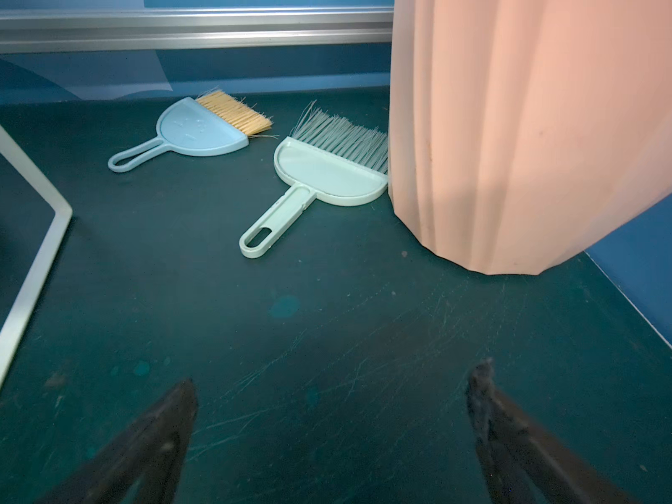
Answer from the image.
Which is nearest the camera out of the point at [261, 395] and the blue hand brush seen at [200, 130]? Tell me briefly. That's the point at [261, 395].
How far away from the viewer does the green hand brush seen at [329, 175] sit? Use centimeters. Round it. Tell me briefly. 26 centimeters, roughly.
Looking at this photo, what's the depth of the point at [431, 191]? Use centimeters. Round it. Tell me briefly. The depth is 19 centimeters.
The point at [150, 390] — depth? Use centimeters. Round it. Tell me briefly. Roughly 16 centimeters from the viewpoint.
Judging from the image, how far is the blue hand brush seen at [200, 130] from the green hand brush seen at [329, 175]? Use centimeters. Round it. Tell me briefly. approx 15 centimeters
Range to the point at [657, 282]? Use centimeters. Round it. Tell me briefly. 21 centimeters, roughly.
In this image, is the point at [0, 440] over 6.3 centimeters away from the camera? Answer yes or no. Yes
